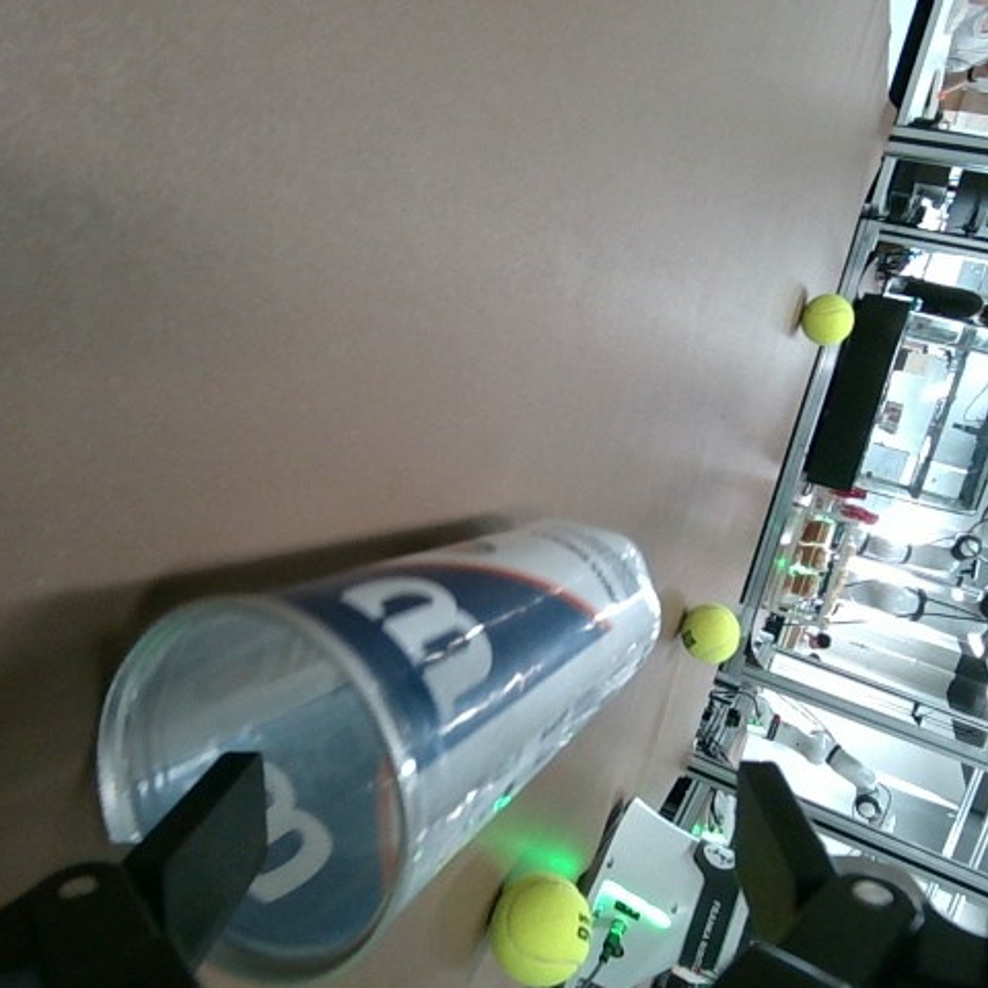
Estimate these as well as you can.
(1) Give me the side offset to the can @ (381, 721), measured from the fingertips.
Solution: Left: 2.3cm
